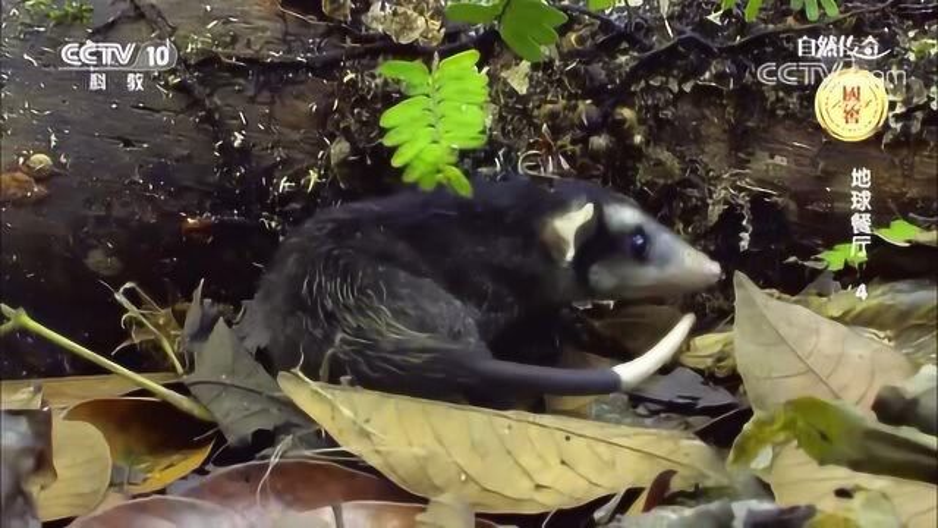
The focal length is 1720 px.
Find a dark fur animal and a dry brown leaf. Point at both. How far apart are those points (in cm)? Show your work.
Dark fur animal: at (462, 285), depth: about 105.6 cm
Dry brown leaf: at (497, 448), depth: about 103.7 cm
Difference in the image plane: about 10.0 cm
Depth difference = 105.6 - 103.7 = 1.9 cm
Distance = sqrt(difference in the image plane^2 + depth difference^2) = sqrt(10.0^2 + 1.9^2) = 10.2 cm
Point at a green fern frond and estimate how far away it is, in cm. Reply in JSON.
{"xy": [436, 119], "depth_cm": 106.3}
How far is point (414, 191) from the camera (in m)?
1.062
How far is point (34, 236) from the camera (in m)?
1.061
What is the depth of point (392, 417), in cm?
104.2
